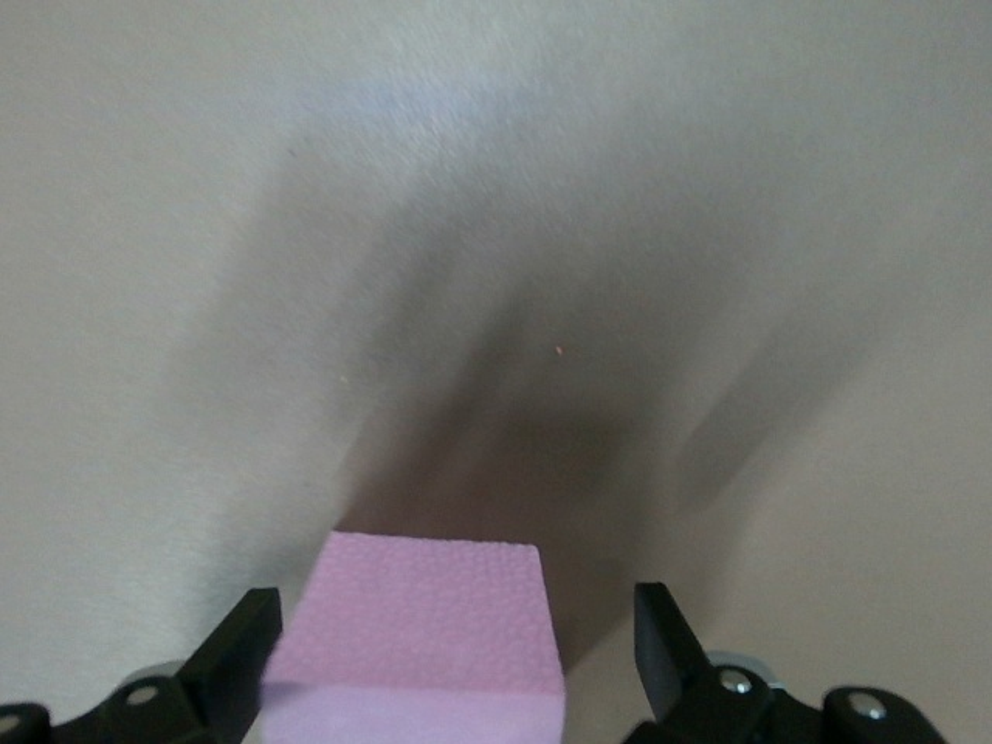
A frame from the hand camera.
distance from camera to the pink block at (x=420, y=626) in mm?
131mm
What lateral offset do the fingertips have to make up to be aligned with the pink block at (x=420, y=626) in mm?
Left 7mm
